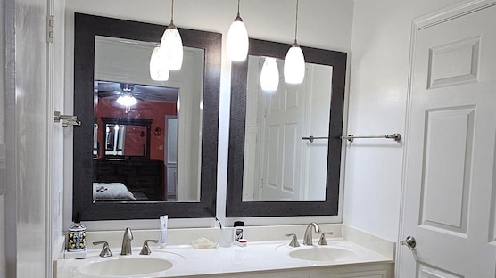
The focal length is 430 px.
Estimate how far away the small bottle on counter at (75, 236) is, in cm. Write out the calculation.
Edge pixels: (76, 215), (76, 258)
True size: about 21.7 cm
Size in the image = 258 - 215 = 43 px
Depth = focal length * true size / size in the image = 430 * 21.7 / 43 = 217.0 cm
